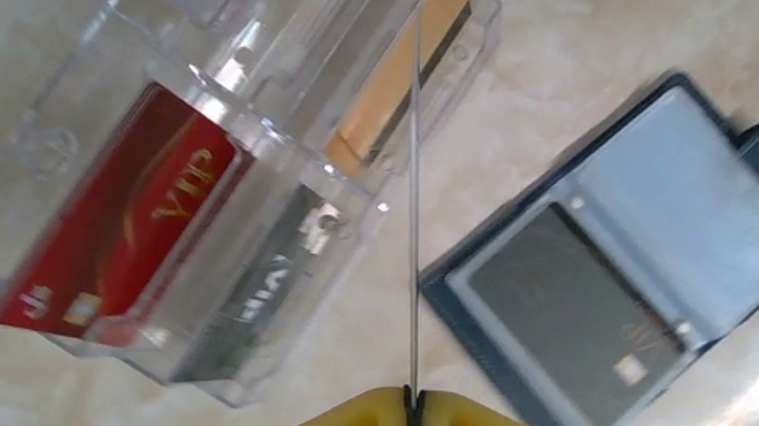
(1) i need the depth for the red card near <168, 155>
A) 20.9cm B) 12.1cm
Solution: A
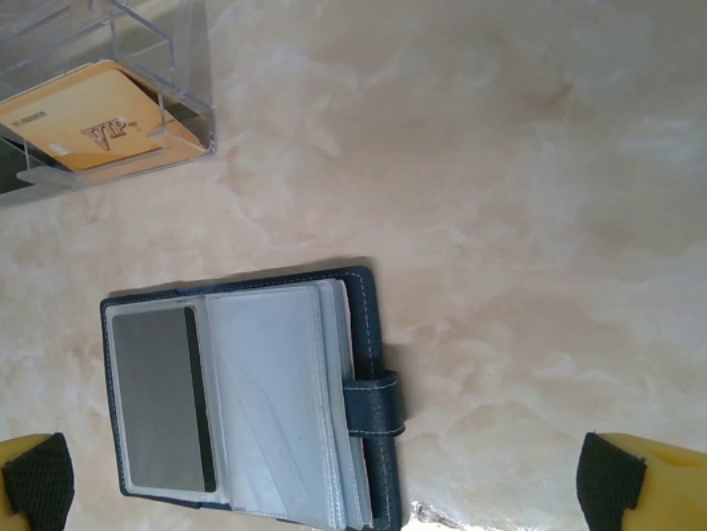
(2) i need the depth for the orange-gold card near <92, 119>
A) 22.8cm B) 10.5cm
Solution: A
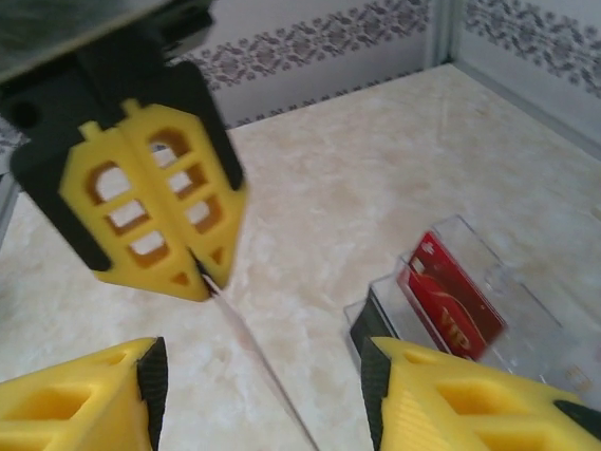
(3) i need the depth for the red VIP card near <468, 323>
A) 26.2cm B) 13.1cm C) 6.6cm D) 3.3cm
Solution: A
